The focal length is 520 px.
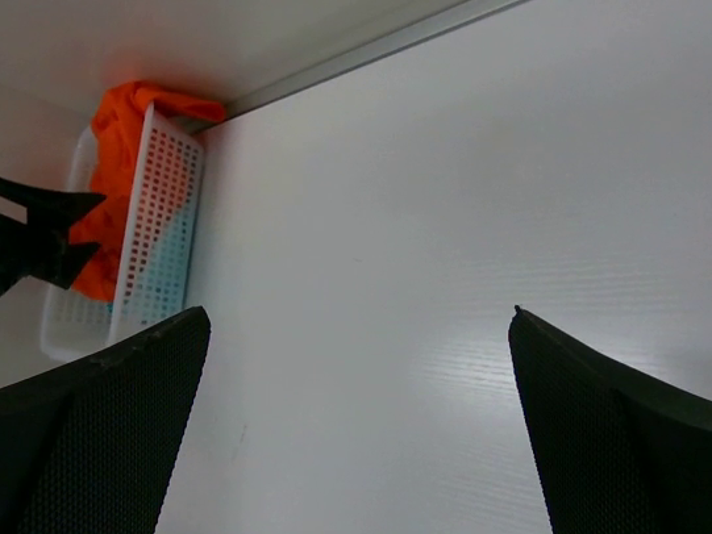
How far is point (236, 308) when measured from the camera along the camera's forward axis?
625 millimetres

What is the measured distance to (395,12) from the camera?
0.508 meters

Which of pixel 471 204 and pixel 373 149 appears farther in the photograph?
pixel 373 149

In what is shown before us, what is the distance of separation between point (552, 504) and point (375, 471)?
353 mm

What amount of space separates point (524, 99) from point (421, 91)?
0.363 ft

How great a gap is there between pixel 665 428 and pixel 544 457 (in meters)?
0.054

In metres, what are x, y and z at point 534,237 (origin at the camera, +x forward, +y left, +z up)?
(0.382, -0.135, 0.022)

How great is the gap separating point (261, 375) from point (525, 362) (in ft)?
1.543

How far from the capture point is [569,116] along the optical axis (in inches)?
14.95

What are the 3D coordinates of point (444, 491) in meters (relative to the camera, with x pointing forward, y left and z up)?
(0.397, -0.068, -0.172)

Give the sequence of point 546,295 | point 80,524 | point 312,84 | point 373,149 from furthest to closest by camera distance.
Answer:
point 312,84 > point 373,149 > point 546,295 > point 80,524

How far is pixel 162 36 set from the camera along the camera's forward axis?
0.585m

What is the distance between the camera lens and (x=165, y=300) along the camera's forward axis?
2.207 ft

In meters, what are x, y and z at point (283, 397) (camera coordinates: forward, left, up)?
(0.540, 0.074, -0.135)

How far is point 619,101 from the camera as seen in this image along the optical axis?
0.356 meters

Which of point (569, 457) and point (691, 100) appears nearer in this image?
point (569, 457)

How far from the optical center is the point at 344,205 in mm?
529

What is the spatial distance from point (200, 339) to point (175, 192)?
0.582 m

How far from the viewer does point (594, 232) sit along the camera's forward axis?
1.157 ft

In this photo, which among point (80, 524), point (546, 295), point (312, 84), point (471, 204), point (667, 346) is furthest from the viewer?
point (312, 84)

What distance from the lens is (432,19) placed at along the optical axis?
49.5 centimetres

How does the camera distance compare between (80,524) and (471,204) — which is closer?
(80,524)

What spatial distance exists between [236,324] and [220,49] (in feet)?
1.063
